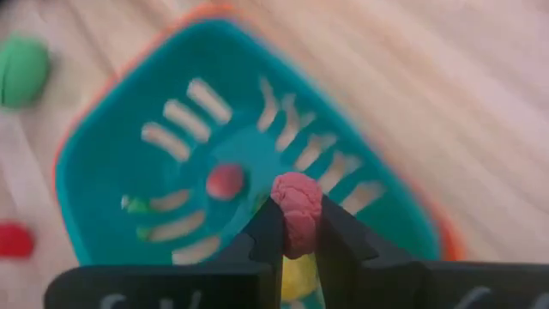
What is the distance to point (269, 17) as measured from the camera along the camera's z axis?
276 millimetres

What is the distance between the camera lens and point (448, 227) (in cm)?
20.0

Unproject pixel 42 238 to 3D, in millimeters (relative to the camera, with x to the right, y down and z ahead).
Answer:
(-248, 88, 297)

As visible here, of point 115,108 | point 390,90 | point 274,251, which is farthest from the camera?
point 390,90

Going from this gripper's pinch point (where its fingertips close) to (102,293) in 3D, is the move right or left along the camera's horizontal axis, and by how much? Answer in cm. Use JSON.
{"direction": "left", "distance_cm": 3.2}

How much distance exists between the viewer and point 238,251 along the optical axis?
0.203 feet

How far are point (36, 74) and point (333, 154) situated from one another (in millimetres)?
358

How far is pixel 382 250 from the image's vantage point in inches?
2.48

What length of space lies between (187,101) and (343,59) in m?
0.14

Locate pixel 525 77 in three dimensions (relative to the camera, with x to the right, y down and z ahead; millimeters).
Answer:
(190, -59, 207)

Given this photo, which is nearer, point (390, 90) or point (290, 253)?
point (290, 253)

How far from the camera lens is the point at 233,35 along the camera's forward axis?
0.18m

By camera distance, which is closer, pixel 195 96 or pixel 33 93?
pixel 195 96

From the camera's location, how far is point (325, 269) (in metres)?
0.08

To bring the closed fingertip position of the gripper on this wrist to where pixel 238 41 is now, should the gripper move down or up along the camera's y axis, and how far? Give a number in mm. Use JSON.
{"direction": "up", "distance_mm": 95}

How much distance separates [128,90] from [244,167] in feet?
0.36

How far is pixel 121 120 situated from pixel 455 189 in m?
0.26

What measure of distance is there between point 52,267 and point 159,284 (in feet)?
1.13

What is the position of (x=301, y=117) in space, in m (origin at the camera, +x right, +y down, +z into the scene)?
(0.025, -0.034, 0.243)

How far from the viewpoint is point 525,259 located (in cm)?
18.5

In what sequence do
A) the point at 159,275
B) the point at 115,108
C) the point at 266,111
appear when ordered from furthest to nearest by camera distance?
the point at 266,111 > the point at 115,108 > the point at 159,275

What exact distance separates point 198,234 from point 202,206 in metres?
0.03

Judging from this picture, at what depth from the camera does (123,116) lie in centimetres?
21.0

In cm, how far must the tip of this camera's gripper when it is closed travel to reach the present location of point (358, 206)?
12.1

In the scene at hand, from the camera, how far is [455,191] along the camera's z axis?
0.20 m

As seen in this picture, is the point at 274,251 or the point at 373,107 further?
the point at 373,107

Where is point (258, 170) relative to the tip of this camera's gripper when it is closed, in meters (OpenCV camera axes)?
(-0.023, -0.006, 0.135)
